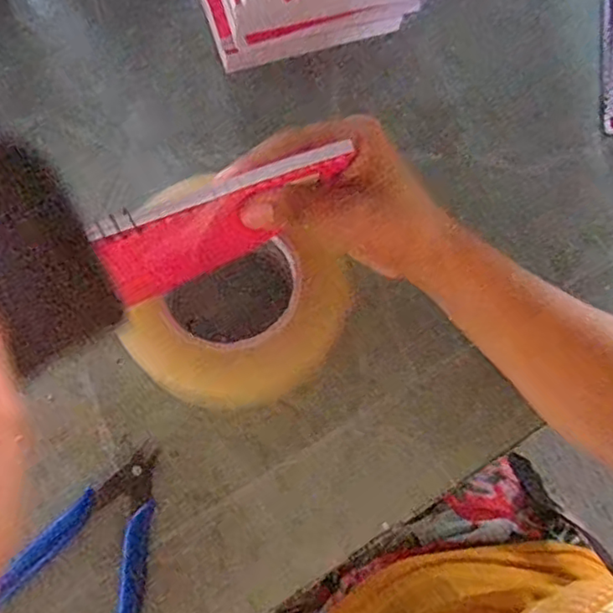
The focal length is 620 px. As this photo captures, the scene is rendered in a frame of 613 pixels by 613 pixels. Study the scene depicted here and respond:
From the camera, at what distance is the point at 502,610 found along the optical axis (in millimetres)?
375

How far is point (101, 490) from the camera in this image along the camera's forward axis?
13.63 inches

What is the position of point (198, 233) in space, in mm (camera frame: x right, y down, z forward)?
(-49, -33, 279)

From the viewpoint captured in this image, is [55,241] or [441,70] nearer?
[55,241]

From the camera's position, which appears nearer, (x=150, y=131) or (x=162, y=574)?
(x=162, y=574)

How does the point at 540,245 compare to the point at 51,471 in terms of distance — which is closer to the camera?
the point at 51,471

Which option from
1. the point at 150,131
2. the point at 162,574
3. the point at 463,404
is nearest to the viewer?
the point at 162,574

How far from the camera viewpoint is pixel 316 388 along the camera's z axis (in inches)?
14.73

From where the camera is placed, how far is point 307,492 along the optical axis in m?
0.36

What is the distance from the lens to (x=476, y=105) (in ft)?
1.52

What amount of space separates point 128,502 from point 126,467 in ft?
0.06

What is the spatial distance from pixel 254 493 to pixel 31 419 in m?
0.14

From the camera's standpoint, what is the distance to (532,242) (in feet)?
1.49

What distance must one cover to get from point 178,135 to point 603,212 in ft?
0.98

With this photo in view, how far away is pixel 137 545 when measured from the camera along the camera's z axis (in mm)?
340

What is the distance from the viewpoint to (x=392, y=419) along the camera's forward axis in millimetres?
377

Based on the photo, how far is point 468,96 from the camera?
18.25 inches

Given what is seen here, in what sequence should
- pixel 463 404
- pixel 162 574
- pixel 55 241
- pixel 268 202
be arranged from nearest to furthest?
pixel 55 241, pixel 268 202, pixel 162 574, pixel 463 404

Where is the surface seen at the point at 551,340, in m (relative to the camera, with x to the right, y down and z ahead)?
(0.130, 0.018, 0.333)

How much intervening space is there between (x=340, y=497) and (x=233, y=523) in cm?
6.4

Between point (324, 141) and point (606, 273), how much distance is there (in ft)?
0.86

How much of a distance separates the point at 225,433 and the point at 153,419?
4.3cm

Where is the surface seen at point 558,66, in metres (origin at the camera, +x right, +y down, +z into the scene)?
(0.189, -0.180, 0.472)
